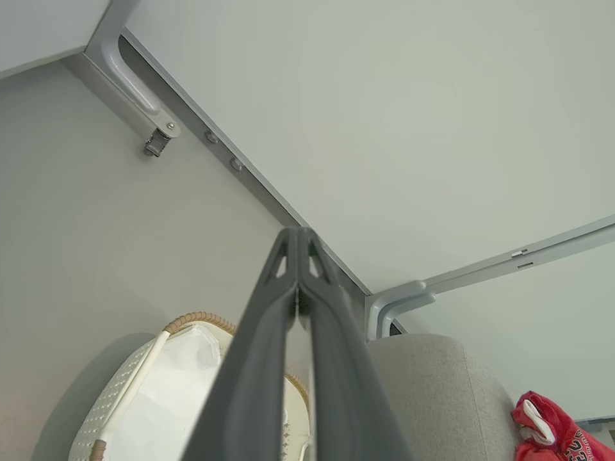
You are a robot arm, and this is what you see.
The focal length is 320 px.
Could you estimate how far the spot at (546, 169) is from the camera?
0.641 metres
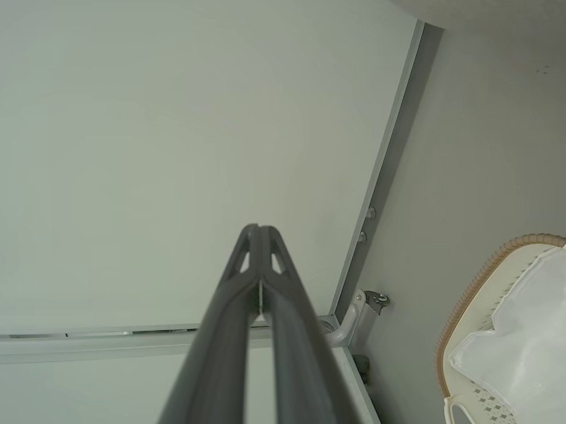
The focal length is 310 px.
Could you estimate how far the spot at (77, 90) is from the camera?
0.553 metres
